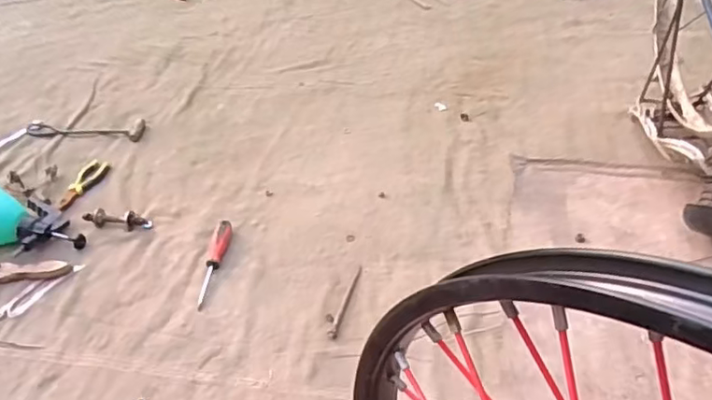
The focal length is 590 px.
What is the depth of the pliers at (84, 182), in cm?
131.5
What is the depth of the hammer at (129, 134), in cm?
147.1
